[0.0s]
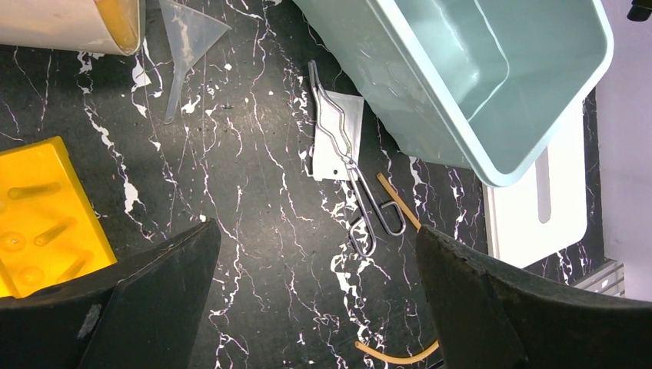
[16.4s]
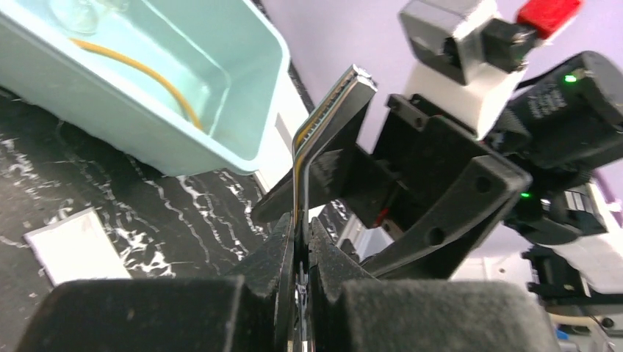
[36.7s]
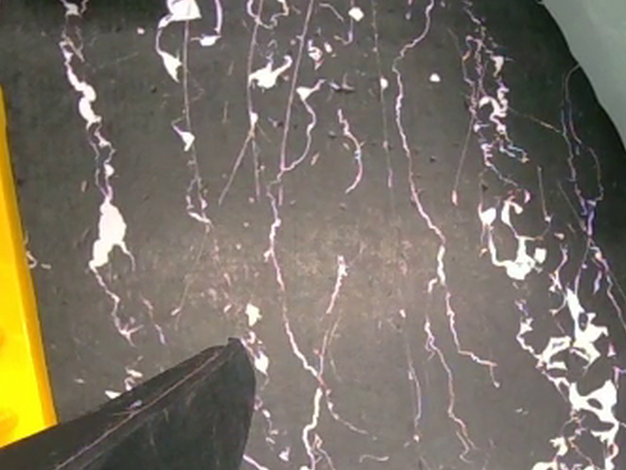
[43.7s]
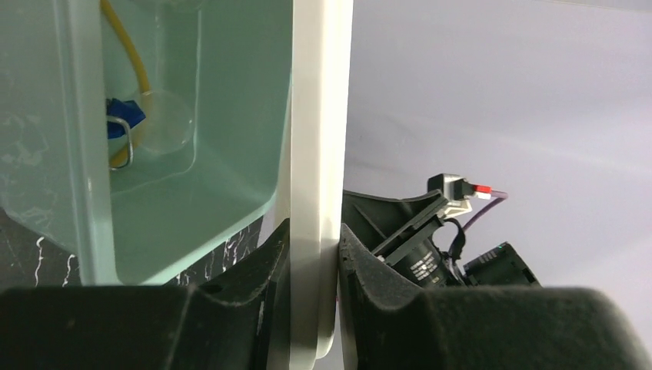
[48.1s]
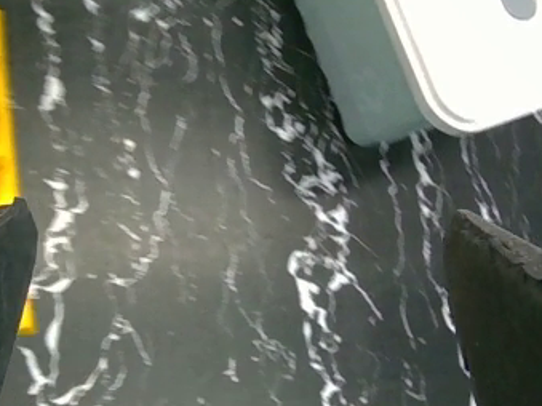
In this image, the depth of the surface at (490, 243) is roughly 12.4 cm.
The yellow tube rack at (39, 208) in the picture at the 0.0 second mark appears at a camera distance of 26.8 cm.
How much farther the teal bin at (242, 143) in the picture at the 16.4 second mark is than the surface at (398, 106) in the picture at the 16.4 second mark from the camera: 16.6 cm.
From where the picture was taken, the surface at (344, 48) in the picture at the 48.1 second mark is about 55.0 cm away.
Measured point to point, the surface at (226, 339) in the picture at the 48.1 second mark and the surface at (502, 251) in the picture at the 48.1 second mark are 42.3 cm apart.
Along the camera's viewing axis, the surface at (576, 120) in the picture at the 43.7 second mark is 56.0 cm out.
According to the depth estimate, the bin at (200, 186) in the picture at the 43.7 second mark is 32.8 cm from the camera.
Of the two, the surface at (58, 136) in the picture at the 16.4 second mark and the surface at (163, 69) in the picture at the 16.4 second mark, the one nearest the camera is the surface at (58, 136) in the picture at the 16.4 second mark.
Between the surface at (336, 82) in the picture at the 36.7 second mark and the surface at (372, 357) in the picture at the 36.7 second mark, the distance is 13.2 cm.
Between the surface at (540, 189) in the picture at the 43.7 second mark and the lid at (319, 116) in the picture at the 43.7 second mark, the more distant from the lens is the surface at (540, 189) in the picture at the 43.7 second mark.
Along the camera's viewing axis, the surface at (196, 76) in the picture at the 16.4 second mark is 46.6 cm out.
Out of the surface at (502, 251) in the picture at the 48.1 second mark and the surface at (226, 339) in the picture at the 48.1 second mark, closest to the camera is the surface at (502, 251) in the picture at the 48.1 second mark.
